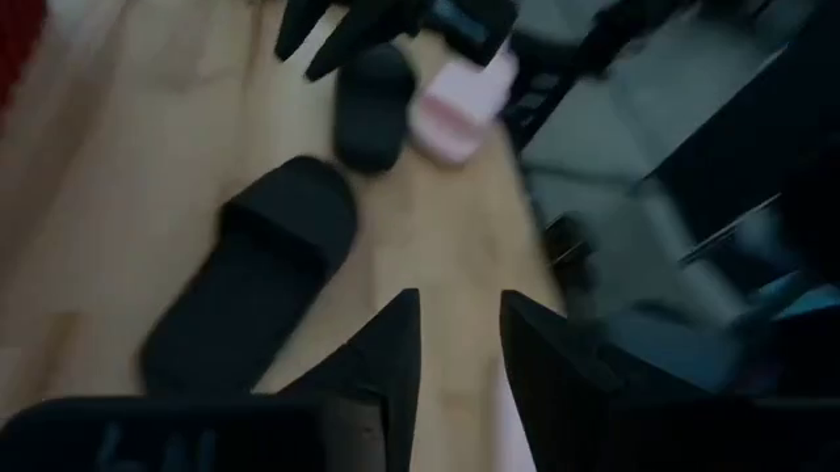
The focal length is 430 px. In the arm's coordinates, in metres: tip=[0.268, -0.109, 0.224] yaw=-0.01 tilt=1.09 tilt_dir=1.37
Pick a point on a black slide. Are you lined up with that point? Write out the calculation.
Black slide: at (286, 222)
Spot straight below the gripper: below the picture
Error right in the picture: about -0.061 m
Error up in the picture: about 0.168 m
Picture right, in the arm's axes = (cos(yaw), sin(yaw)) = (cos(-0.01), sin(-0.01)) = (1.000, -0.010)
Picture up, in the arm's axes = (-sin(yaw), cos(yaw)) = (0.010, 1.000)
Move = error right * picture right + error up * picture up = -0.061 * (1.000, -0.010) + 0.168 * (0.010, 1.000) = (-0.059, 0.169) m
Target = tip + move = (0.268, -0.109) + (-0.059, 0.169) = (0.209, 0.060) m
Length of the move = sqrt((-0.059)^2 + 0.169^2) = 0.179 m
Lined up (within 0.02 m)? 0.179 >= 0.02, so no
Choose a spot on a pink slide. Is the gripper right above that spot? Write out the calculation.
Pink slide: at (460, 104)
Spot straight below the gripper: below the picture
Error right in the picture: about 0.094 m
Error up in the picture: about 0.403 m
Picture right, in the arm's axes = (cos(yaw), sin(yaw)) = (cos(-0.01), sin(-0.01)) = (1.000, -0.010)
Picture up, in the arm's axes = (-sin(yaw), cos(yaw)) = (0.010, 1.000)
Move = error right * picture right + error up * picture up = 0.094 * (1.000, -0.010) + 0.403 * (0.010, 1.000) = (0.098, 0.402) m
Target = tip + move = (0.268, -0.109) + (0.098, 0.402) = (0.366, 0.293) m
Length of the move = sqrt(0.098^2 + 0.402^2) = 0.414 m
Lined up (within 0.02 m)? 0.414 >= 0.02, so no
